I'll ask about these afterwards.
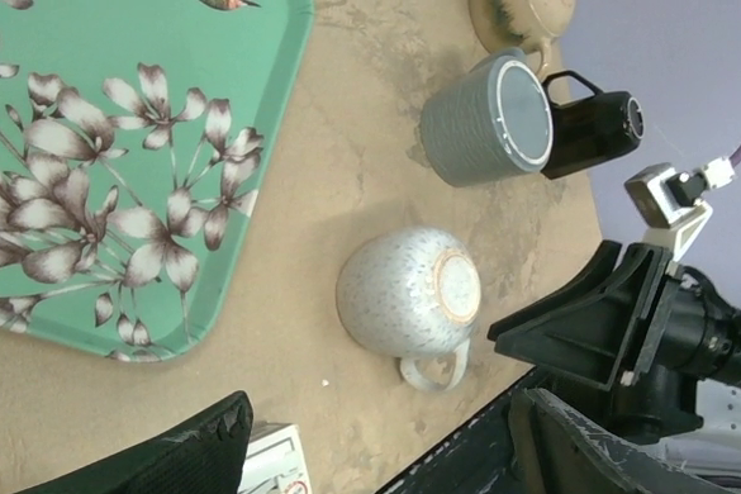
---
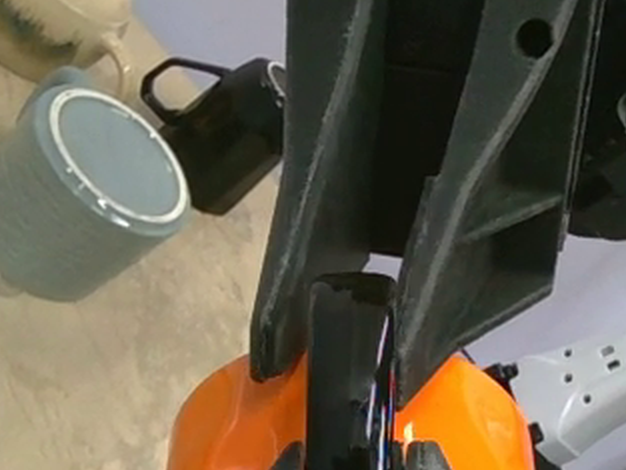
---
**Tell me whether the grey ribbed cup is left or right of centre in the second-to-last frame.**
right

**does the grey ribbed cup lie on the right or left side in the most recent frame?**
left

